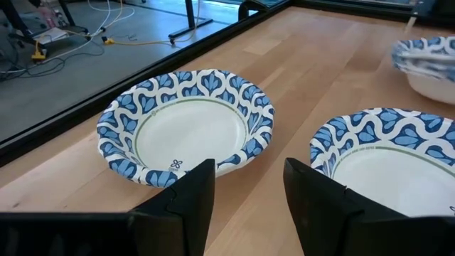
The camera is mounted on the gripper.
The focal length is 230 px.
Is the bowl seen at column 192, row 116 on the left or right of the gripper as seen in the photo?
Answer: left
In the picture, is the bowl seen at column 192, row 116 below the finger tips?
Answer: no
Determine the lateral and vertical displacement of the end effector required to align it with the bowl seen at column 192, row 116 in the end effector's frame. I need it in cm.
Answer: left by 5.7 cm and down by 2.7 cm
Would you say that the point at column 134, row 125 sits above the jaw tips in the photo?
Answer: yes
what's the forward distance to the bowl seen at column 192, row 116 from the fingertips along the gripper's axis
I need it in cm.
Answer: about 17.9 cm
